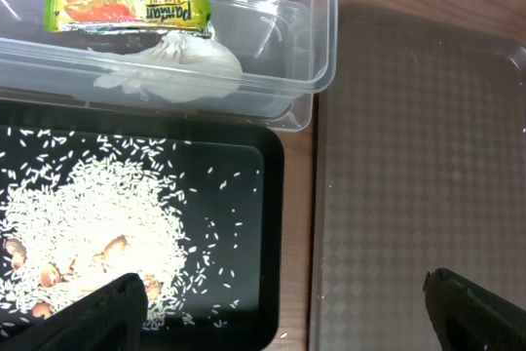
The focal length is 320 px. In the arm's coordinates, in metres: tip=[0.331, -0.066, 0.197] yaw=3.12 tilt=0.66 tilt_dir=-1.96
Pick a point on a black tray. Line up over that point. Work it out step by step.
Black tray: pixel (234, 147)
Where the gripper would land: (221, 245)
Gap right in the picture ≈ 0.009 m
Gap up in the picture ≈ 0.092 m
Picture right, in the arm's axes = (cos(yaw), sin(yaw)) = (cos(3.12), sin(3.12)) = (-1.000, 0.022)
Picture up, in the arm's axes = (-sin(yaw), cos(yaw)) = (-0.022, -1.000)
Move = gap right × picture right + gap up × picture up = 0.009 × (-1.000, 0.022) + 0.092 × (-0.022, -1.000) = (-0.011, -0.092) m
New position = tip + move = (0.331, -0.066) + (-0.011, -0.092) = (0.320, -0.158) m
Distance to move = √((-0.011)² + (-0.092)²) = 0.093 m
Lined up already (within 0.02 m)? 0.093 ≥ 0.02, so no
